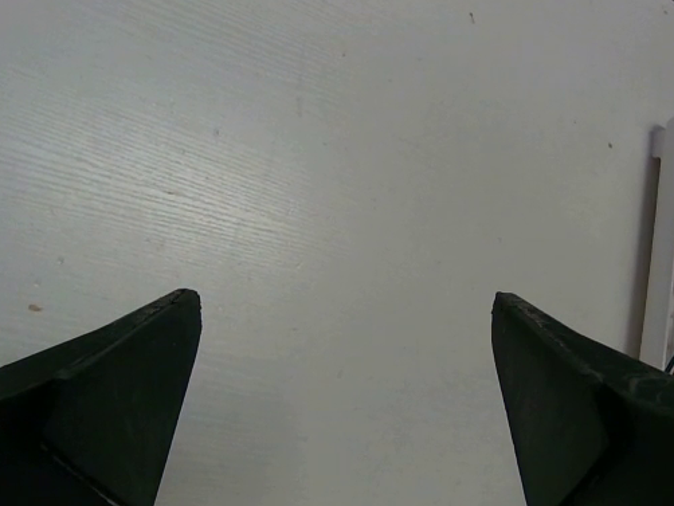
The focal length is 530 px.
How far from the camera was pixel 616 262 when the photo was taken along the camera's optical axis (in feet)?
1.712

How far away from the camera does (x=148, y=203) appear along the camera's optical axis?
13.12 inches

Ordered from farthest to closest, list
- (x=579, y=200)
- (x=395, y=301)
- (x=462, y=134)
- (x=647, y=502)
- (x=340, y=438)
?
(x=579, y=200), (x=462, y=134), (x=395, y=301), (x=340, y=438), (x=647, y=502)

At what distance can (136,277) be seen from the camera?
1.077ft

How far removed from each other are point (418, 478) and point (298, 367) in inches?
5.33

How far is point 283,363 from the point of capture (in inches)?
14.39

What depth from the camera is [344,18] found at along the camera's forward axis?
0.400 metres

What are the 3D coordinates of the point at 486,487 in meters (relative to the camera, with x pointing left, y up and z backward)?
(-0.125, -0.196, -0.435)

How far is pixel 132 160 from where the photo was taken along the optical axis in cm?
33.1

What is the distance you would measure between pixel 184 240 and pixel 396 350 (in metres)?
0.177

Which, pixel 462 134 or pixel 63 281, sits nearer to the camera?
pixel 63 281

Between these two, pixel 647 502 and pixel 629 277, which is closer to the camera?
pixel 647 502

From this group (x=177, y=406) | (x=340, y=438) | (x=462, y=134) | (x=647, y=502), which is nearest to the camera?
(x=647, y=502)

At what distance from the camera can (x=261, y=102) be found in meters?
0.369

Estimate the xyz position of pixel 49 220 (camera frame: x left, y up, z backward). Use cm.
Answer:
(16.6, 1.9, -31.0)

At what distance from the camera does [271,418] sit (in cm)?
36.0

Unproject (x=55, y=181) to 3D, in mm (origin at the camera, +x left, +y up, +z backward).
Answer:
(164, 42, -312)

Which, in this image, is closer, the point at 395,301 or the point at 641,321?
the point at 395,301

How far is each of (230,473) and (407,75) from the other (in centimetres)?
32.2

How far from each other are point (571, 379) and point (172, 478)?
0.998 feet

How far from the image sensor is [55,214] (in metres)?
0.311

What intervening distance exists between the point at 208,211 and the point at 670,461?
1.045 ft
